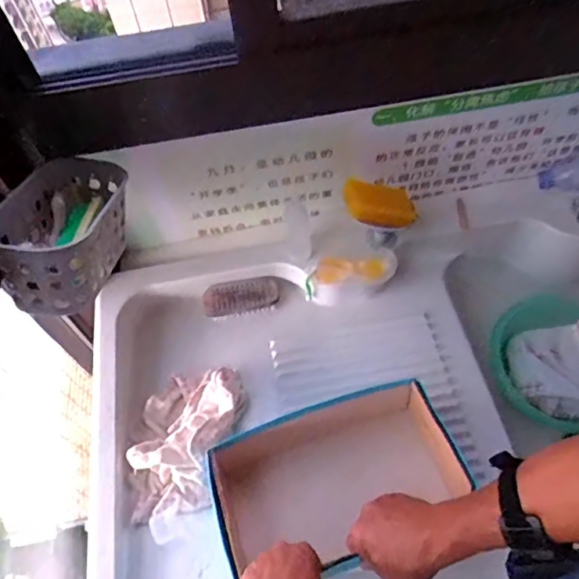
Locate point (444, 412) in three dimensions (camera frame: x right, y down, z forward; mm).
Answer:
(222, 176, 774)

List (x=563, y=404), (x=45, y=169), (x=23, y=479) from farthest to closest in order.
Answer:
(x=23, y=479) → (x=563, y=404) → (x=45, y=169)

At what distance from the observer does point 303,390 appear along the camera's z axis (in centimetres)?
82.5

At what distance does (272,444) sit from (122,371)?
0.817 feet

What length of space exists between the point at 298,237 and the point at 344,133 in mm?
170

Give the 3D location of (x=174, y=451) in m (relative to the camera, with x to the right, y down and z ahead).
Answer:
(-0.153, 0.213, 0.715)

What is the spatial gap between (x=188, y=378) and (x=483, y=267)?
0.58 m

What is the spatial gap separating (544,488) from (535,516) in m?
0.03

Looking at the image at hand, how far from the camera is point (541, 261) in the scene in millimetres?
959

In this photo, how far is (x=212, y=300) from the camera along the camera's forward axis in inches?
35.26

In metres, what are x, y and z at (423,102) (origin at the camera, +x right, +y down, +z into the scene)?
(0.186, -0.259, 0.741)

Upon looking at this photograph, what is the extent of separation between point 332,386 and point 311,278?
172 mm

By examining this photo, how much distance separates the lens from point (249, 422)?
79.5 centimetres

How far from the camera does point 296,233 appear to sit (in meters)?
0.83

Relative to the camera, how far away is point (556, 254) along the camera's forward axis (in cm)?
93.1

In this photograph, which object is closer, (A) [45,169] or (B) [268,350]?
(A) [45,169]

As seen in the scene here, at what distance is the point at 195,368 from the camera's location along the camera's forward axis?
83.2 centimetres

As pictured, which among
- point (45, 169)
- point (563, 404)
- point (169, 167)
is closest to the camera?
point (45, 169)

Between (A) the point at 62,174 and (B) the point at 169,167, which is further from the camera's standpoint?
(B) the point at 169,167

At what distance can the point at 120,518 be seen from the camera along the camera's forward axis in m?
0.70

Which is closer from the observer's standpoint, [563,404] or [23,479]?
[563,404]

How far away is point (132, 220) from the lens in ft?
2.91

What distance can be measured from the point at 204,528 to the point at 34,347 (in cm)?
71.9
